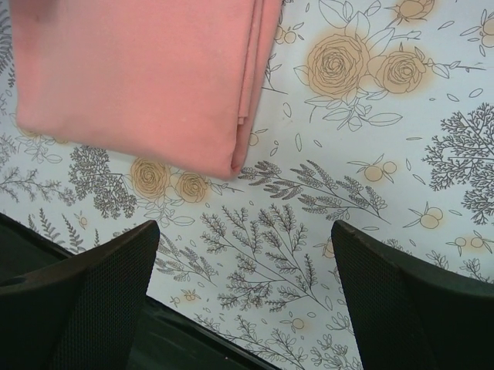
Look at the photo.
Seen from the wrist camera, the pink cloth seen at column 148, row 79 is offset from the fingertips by 7 cm left.
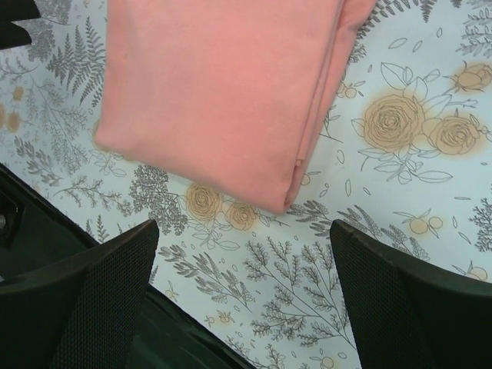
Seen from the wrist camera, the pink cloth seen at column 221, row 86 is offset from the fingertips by 2 cm left.
